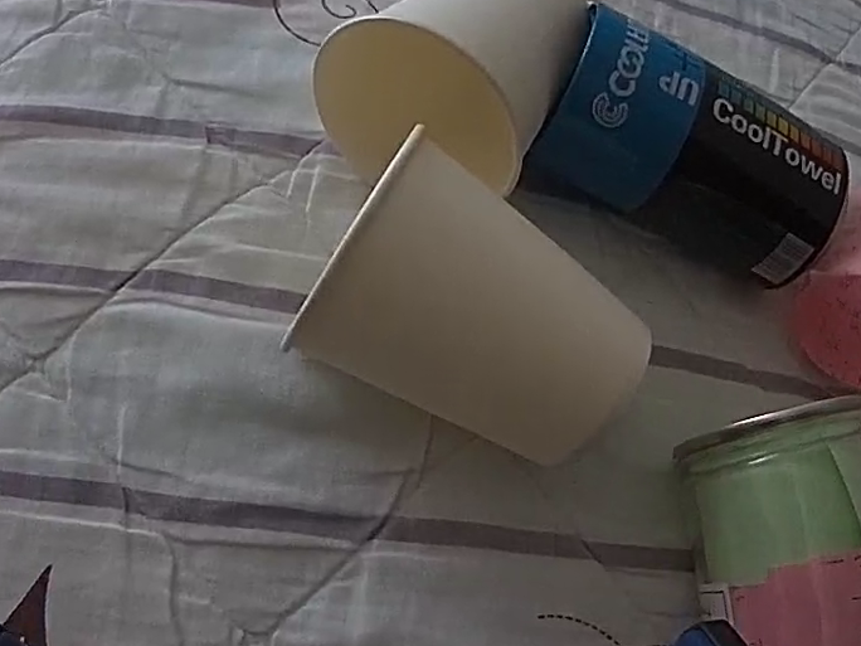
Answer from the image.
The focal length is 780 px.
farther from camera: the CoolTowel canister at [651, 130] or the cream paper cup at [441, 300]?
It's the CoolTowel canister.

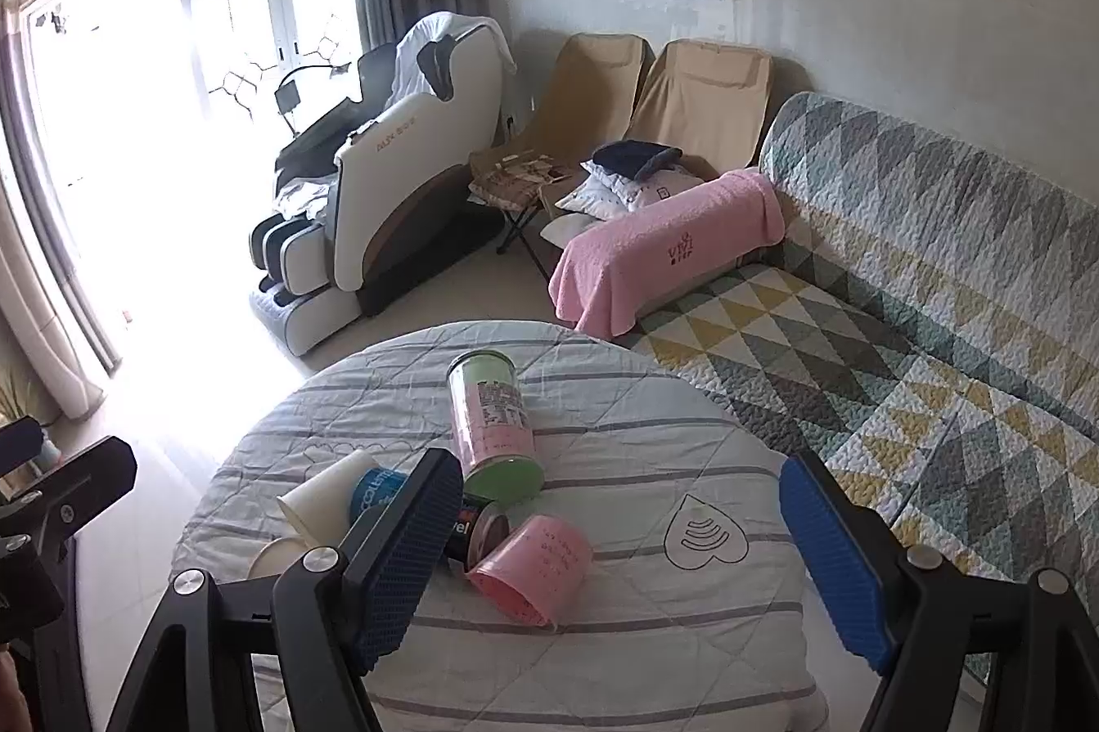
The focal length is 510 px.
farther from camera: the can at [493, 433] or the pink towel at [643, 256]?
It's the pink towel.

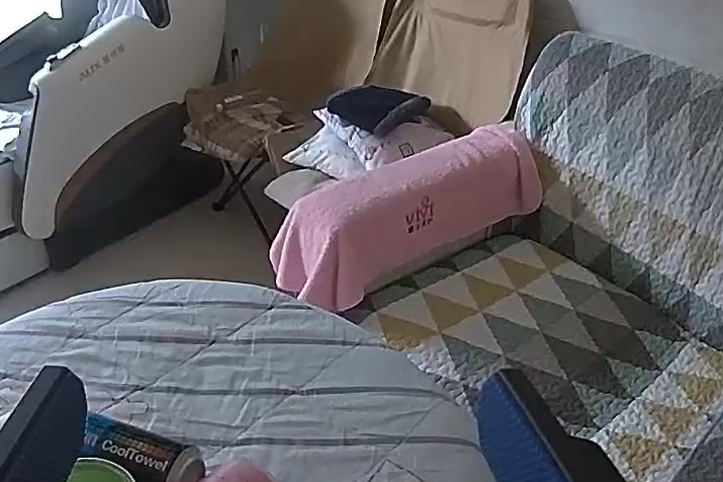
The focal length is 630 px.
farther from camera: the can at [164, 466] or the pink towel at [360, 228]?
It's the pink towel.

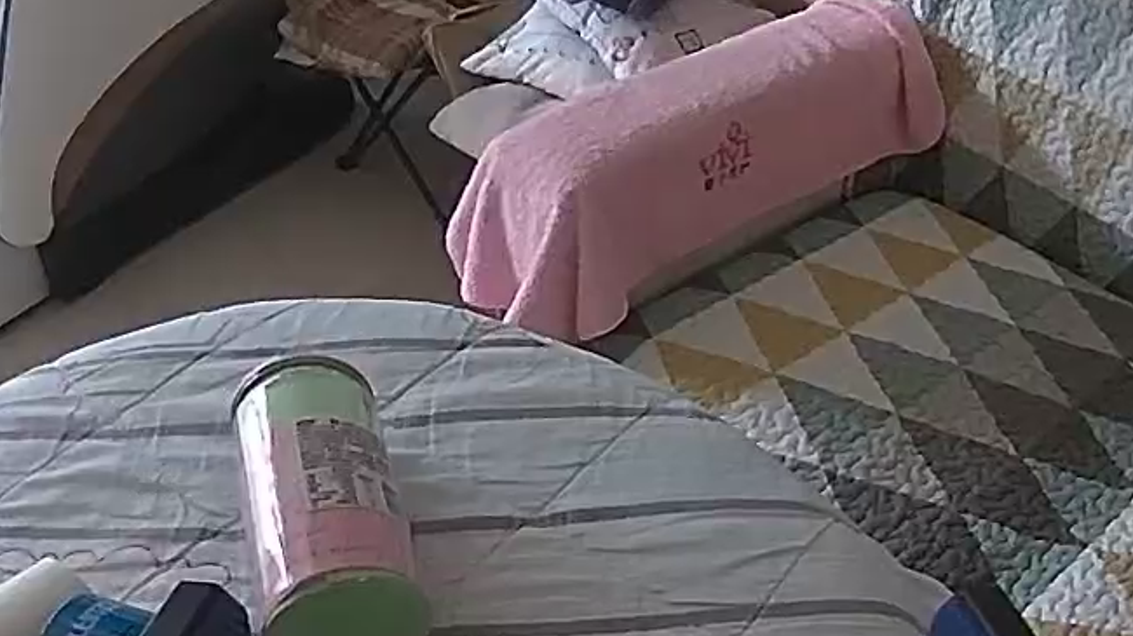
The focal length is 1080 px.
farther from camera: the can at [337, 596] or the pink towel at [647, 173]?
It's the pink towel.

